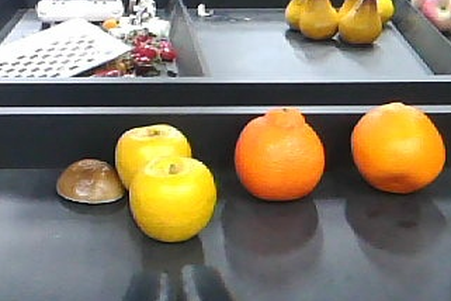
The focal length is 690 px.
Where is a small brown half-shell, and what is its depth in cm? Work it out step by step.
Location: (90, 182)
Edge pixels: (56, 182), (120, 182)
Apparent size = 120 - 56 = 64 px
Real size ≈ 6.7 cm
Depth = focal length · real size / apparent size = 690 · 6.7 / 64 = 72.2 cm
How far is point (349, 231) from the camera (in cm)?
66.3
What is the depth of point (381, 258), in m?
0.62
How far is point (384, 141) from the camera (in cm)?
70.0
